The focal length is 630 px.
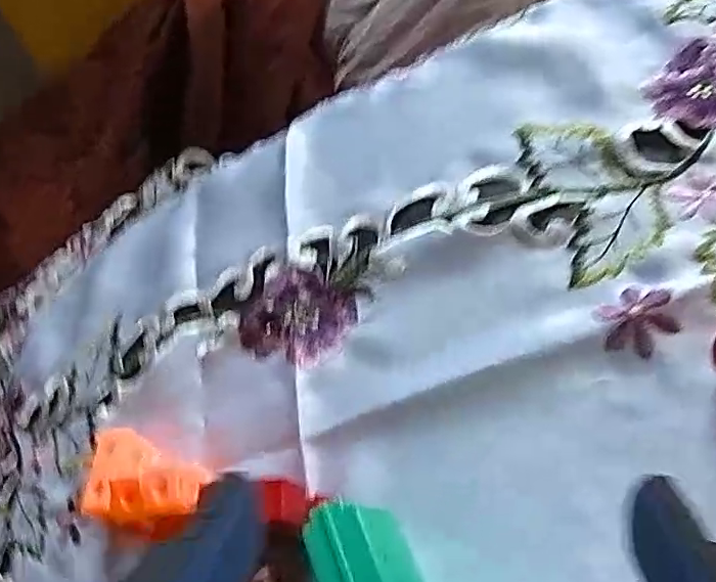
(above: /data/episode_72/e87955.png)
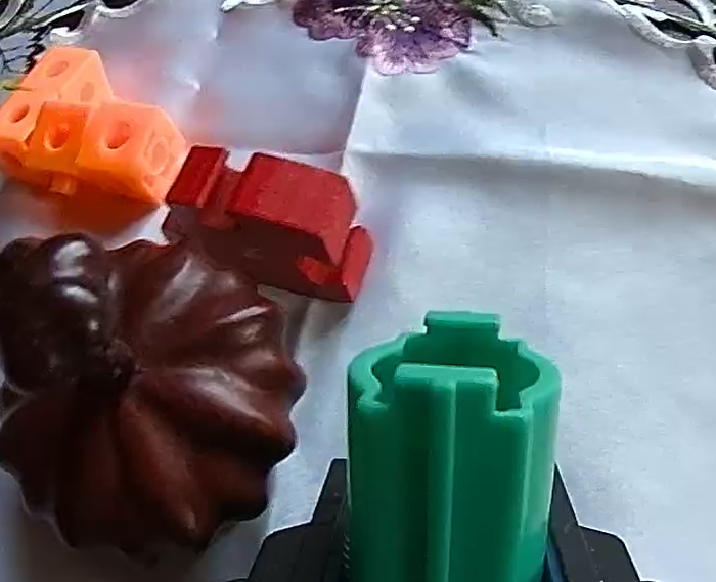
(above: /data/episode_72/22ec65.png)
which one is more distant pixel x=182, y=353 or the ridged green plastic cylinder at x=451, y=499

Pixel x=182, y=353 is the more distant one.

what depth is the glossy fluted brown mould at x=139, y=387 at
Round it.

It's 10 centimeters away.

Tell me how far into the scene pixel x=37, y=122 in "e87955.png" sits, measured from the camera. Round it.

71 centimeters or so.

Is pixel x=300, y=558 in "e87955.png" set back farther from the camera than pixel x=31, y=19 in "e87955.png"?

no

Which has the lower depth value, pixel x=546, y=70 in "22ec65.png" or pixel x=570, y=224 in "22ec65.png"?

Should be pixel x=570, y=224 in "22ec65.png".

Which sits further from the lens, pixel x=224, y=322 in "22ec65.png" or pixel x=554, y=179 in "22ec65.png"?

It's pixel x=554, y=179 in "22ec65.png".

